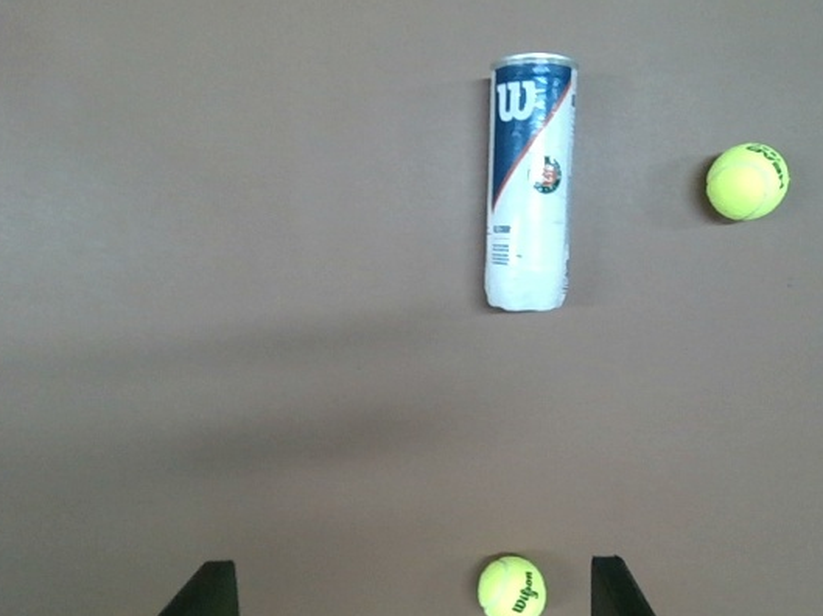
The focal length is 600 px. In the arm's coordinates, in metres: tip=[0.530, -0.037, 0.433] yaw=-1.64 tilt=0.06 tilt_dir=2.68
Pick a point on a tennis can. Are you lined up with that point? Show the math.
Tennis can: at (532, 87)
Spot straight below the gripper: (449, 332)
Gap right in the picture ~ 0.073 m
Gap up in the picture ~ 0.212 m
Picture right, in the arm's axes = (cos(yaw), sin(yaw)) = (cos(-1.64), sin(-1.64)) = (-0.069, -0.998)
Picture up, in the arm's axes = (-sin(yaw), cos(yaw)) = (0.998, -0.069)
Move = gap right * picture right + gap up * picture up = 0.073 * (-0.069, -0.998) + 0.212 * (0.998, -0.069) = (0.207, -0.087) m
Target = tip + move = (0.530, -0.037) + (0.207, -0.087) = (0.737, -0.124) m
Distance to move = sqrt(0.207**2 + (-0.087)**2) = 0.225 m
Lined up (within 0.02 m)? 0.225 >= 0.02, so no
